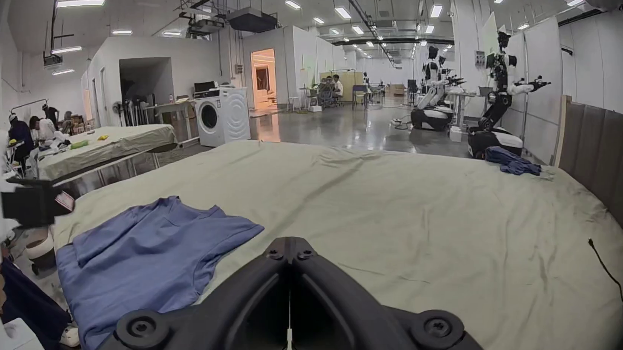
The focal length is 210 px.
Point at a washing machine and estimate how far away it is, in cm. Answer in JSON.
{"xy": [222, 116], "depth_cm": 279.6}
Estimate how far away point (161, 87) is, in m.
6.510
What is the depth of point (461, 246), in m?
0.314
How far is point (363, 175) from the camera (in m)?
0.711
